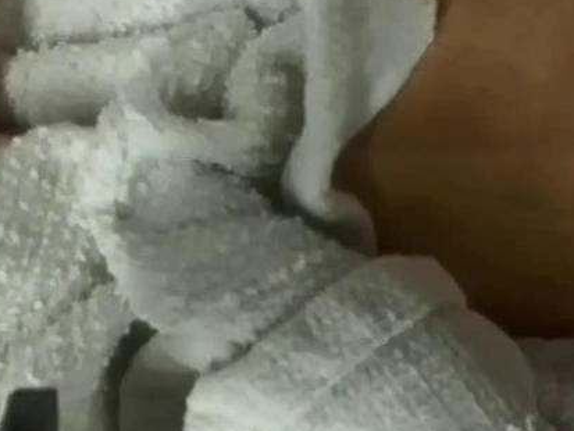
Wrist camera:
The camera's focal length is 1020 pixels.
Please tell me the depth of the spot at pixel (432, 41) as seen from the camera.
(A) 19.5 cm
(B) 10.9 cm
A
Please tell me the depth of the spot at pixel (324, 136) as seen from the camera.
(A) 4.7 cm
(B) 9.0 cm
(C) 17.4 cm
C
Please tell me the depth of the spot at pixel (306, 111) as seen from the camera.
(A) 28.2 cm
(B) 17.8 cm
B
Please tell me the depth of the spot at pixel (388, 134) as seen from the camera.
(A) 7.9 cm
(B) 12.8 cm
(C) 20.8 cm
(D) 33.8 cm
C
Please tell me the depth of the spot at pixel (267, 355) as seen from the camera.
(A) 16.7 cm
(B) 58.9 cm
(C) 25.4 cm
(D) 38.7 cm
A
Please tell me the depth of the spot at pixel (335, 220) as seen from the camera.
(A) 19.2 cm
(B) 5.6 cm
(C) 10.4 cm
A
